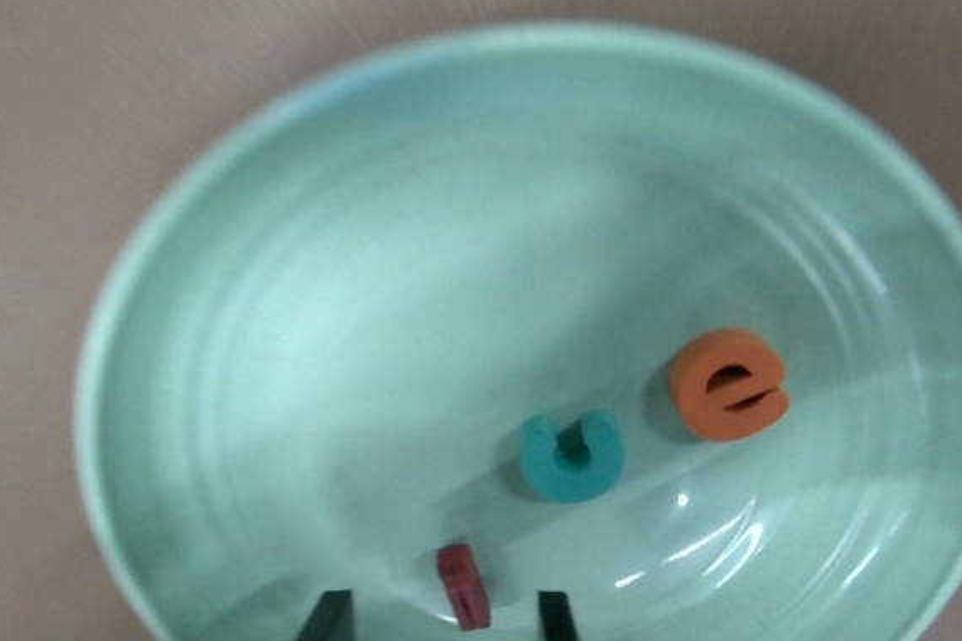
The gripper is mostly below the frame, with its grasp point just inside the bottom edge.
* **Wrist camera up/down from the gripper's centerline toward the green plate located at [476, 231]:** up
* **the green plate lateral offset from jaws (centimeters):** 0.9 right
